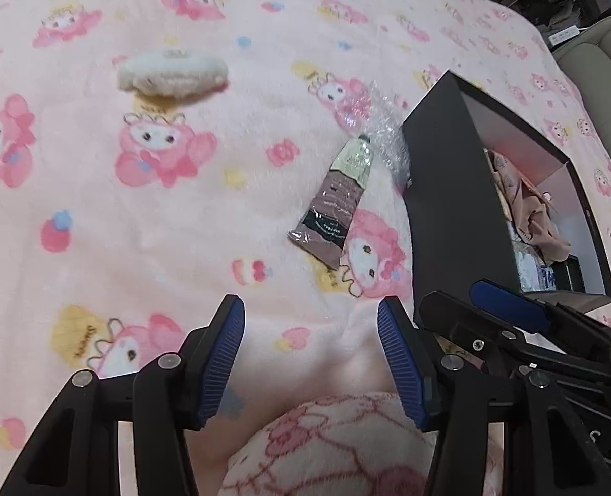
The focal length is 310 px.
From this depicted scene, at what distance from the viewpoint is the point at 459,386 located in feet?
0.22

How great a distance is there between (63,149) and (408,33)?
54.7 centimetres

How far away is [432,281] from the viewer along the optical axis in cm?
25.0

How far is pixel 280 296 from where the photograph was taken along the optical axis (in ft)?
0.70

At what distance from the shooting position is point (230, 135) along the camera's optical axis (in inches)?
9.40

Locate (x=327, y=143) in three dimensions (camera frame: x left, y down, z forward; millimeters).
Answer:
(-20, -98, 280)

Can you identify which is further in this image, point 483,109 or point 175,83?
point 483,109

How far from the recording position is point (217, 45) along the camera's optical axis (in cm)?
26.3

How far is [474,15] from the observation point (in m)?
0.69

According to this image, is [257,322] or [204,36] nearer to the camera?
[257,322]

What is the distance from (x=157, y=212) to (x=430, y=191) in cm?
23.3

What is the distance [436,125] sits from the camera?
0.27 metres

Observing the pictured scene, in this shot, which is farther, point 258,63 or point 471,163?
point 258,63

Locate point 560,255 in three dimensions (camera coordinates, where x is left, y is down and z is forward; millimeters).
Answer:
(-319, 17, 292)

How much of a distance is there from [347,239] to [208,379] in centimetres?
19.0

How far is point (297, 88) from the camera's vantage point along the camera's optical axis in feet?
0.94

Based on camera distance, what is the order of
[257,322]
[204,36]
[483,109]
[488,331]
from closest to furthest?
[488,331]
[257,322]
[204,36]
[483,109]

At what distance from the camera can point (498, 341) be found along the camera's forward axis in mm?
101

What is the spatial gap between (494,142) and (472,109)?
0.243 feet

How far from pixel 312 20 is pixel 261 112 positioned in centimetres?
20.6

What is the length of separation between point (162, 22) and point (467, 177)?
34.2 centimetres

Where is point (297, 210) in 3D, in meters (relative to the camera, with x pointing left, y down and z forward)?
(0.006, -0.029, 0.242)

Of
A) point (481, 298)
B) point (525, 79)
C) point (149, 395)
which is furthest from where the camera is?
point (525, 79)
